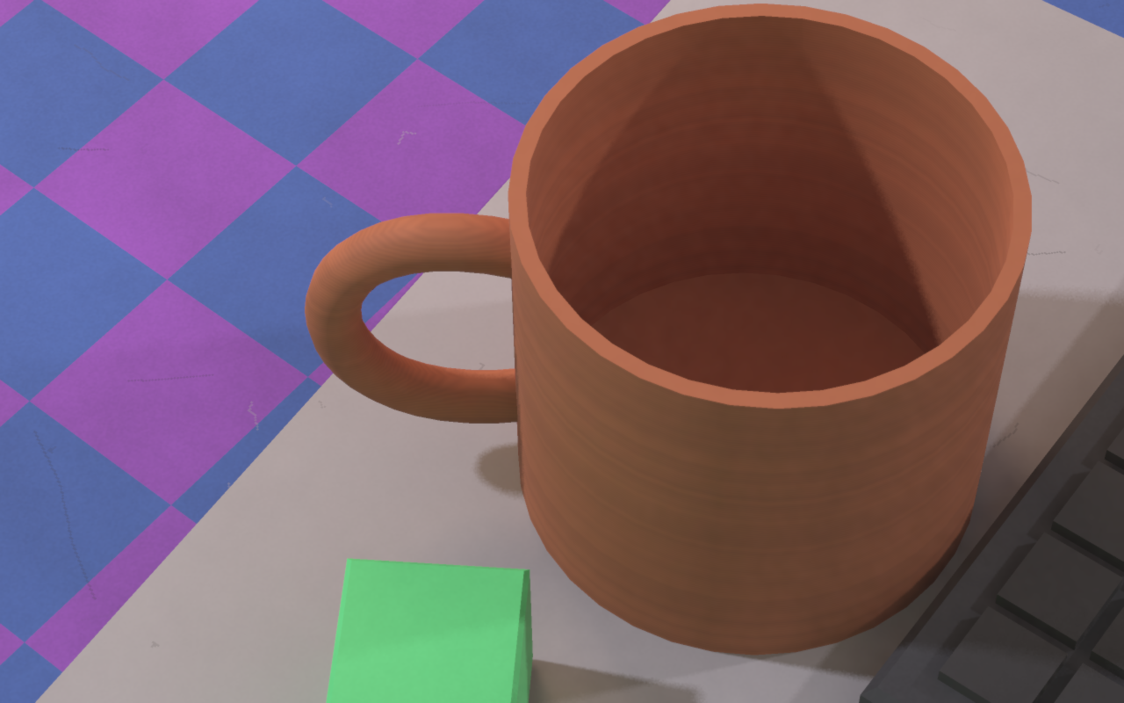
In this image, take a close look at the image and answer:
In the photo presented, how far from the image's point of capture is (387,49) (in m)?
0.570

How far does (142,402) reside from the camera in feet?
1.695

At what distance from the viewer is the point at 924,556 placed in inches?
18.78

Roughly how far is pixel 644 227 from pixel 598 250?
1.1cm

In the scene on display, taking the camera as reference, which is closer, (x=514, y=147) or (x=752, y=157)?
(x=752, y=157)

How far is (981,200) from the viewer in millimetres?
467

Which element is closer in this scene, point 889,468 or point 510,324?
point 889,468

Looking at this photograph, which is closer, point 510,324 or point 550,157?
point 550,157

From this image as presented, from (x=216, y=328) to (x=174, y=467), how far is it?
0.033 metres

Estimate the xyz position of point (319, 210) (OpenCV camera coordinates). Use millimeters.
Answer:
(-49, -29, 544)

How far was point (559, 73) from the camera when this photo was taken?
0.566 metres

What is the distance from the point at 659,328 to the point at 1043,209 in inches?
3.34

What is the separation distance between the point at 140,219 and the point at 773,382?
13.4cm

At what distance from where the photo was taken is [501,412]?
19.26 inches

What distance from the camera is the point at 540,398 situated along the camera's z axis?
458 millimetres

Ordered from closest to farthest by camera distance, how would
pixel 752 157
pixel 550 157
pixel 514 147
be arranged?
pixel 550 157 < pixel 752 157 < pixel 514 147

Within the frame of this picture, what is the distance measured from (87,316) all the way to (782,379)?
0.137 meters

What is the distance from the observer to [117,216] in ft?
1.784

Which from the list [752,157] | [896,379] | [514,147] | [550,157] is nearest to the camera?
[896,379]

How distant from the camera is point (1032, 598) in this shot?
18.45 inches

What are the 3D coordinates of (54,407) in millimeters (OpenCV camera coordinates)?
(-98, 11, 516)

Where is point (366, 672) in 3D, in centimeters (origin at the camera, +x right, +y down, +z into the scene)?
(-3.2, 5.3, 44.5)

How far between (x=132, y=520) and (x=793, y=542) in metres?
0.129
